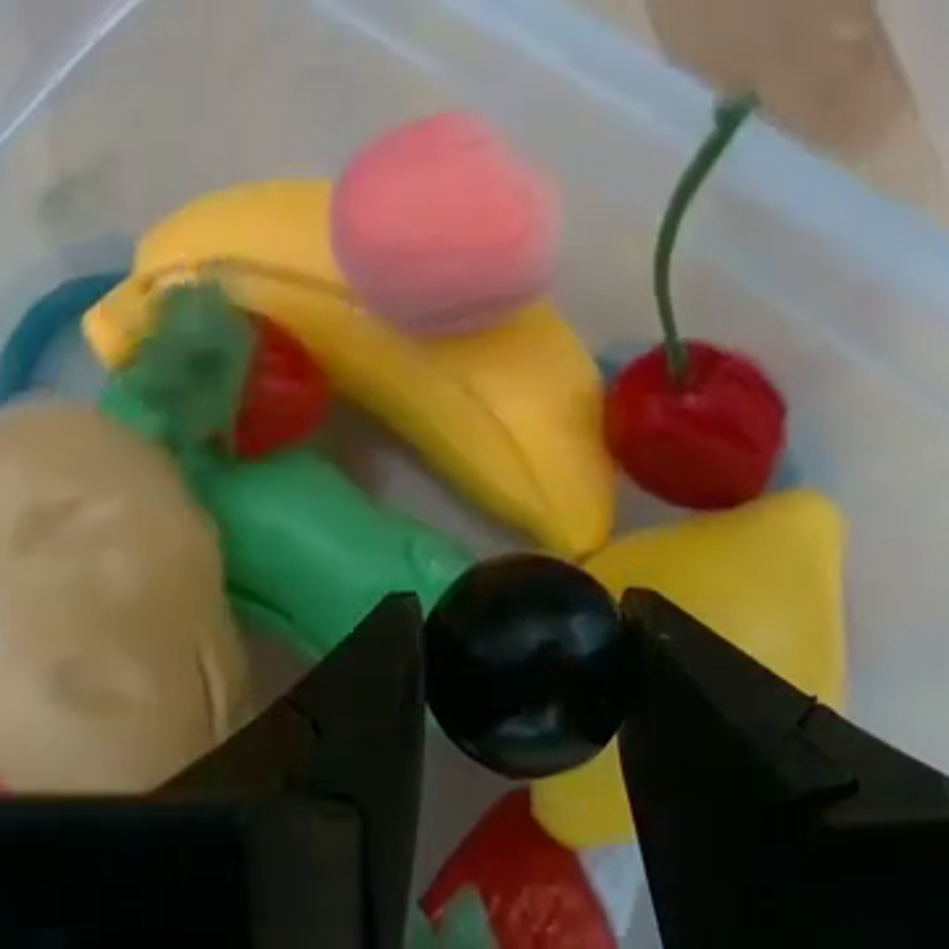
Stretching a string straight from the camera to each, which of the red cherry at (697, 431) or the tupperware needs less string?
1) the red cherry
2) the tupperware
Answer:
1
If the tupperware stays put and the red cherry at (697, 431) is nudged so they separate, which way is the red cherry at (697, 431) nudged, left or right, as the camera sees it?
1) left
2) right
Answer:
2
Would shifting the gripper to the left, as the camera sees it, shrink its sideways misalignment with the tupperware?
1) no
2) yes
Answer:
2
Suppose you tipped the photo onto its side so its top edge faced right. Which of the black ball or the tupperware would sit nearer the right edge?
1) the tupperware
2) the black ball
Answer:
1
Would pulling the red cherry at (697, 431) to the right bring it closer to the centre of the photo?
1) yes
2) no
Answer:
2
